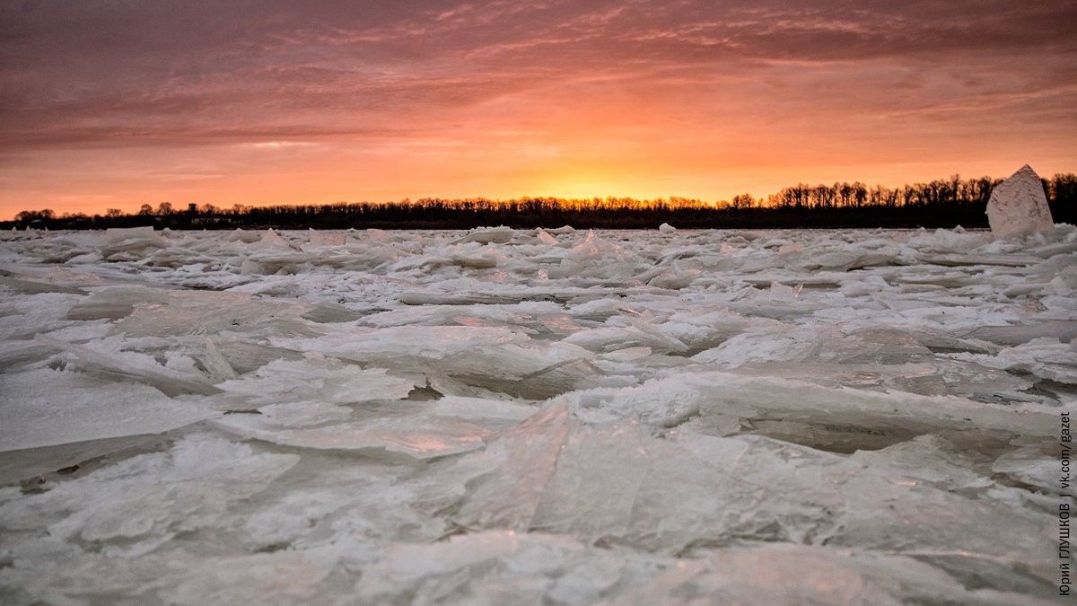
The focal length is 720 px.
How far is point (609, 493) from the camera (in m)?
1.52
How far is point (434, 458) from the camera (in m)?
1.69
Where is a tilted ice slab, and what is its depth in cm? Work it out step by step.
Pixel: (729, 496)
Opposite edges: (453, 466), (1048, 535)
Apparent span = sqrt((1048 - 453)^2 + (535 - 466)^2) = 599 px
Physical span ≈ 127.6 cm
Distance = focal length * physical span / apparent span = 720 * 127.6 / 599 = 153.4 cm
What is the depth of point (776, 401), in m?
1.94
